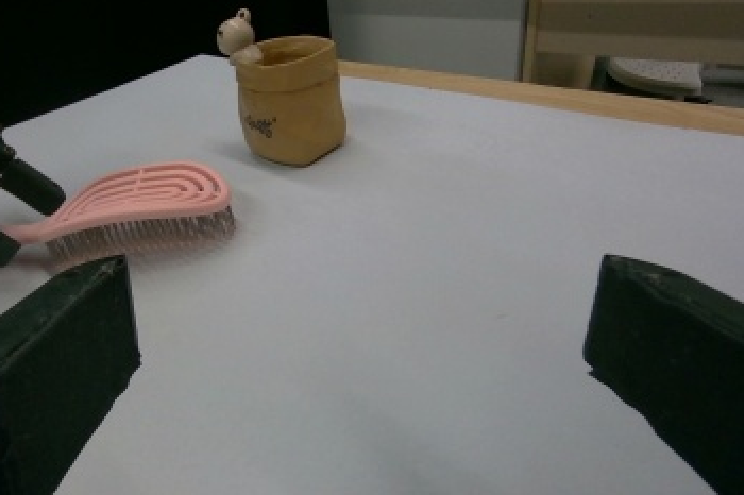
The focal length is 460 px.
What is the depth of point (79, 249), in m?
0.288
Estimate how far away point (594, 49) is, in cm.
123.7
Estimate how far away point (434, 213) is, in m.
0.274
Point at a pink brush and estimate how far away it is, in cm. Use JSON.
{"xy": [154, 207], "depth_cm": 26.6}
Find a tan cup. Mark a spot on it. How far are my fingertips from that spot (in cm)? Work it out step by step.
Where the fingertips would meet: pixel (354, 266), depth ~ 11.2 cm
Tan cup: pixel (290, 86), depth ~ 31.0 cm
Forward = object depth - fingertip depth = 31.0 - 11.2 = 19.8 cm
Right of the fingertips ~ -2.7 cm
Down from the fingertips ~ -11.0 cm
Total distance = sqrt(forward**2 + right**2 + down**2) = sqrt(19.8**2 + (-2.7)**2 + (-11.0)**2) = 22.8 cm
